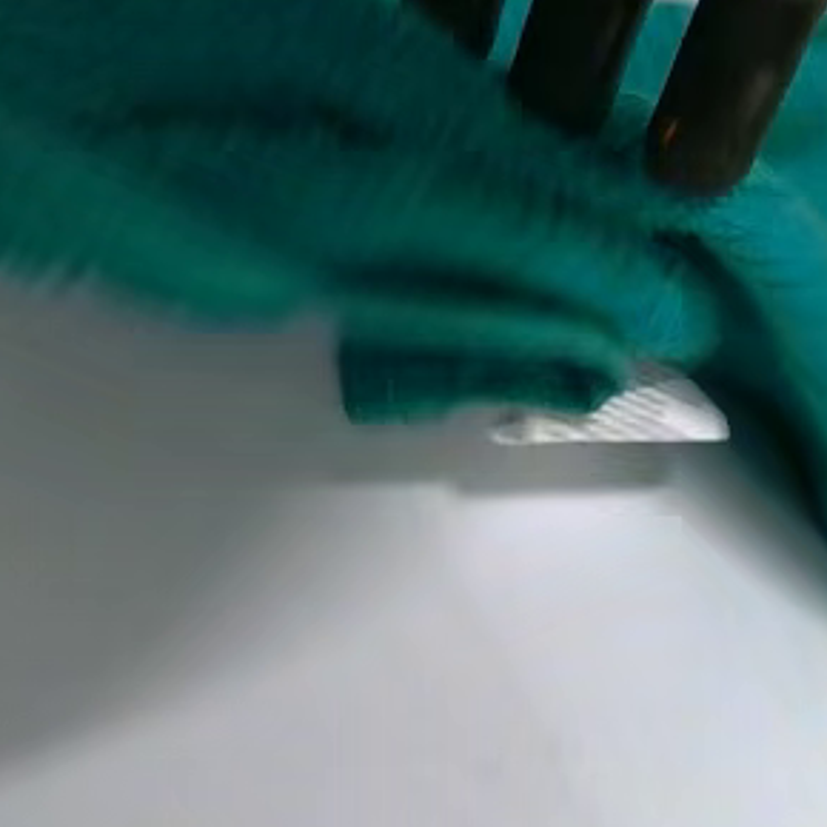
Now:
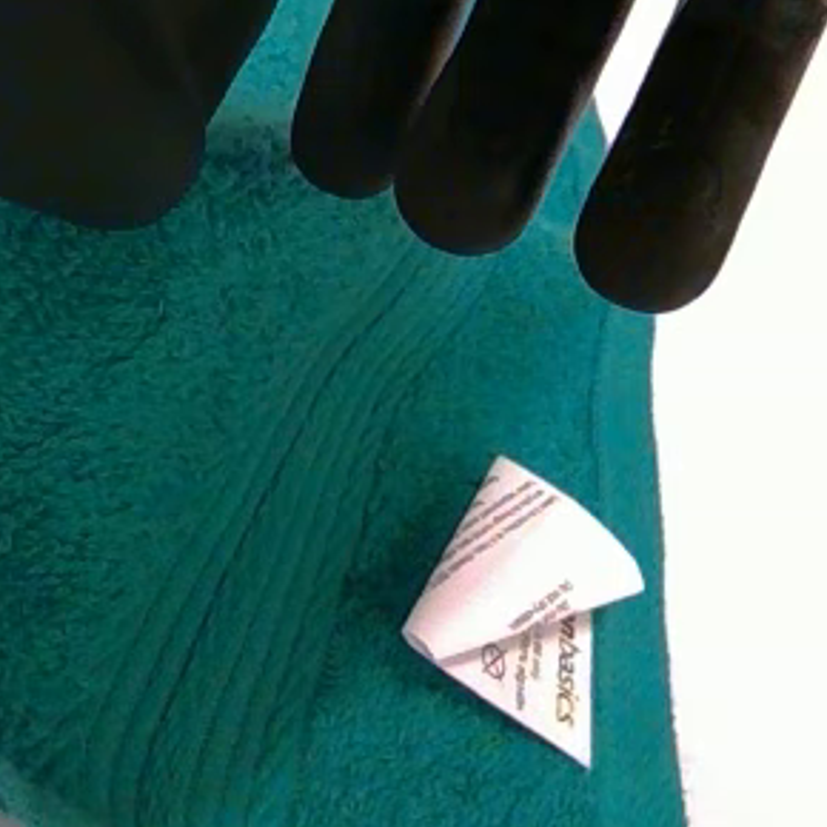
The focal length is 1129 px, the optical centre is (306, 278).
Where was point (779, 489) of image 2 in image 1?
out of view
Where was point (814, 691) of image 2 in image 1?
out of view
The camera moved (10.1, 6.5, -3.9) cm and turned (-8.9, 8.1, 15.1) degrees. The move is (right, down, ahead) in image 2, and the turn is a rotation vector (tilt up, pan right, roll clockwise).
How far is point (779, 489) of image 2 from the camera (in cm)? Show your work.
Match in image 1: out of view, so can't triangulate
Estimated depth ~ 30.5 cm
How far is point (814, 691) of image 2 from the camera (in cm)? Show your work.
Match in image 1: out of view, so can't triangulate
Estimated depth ~ 26.6 cm
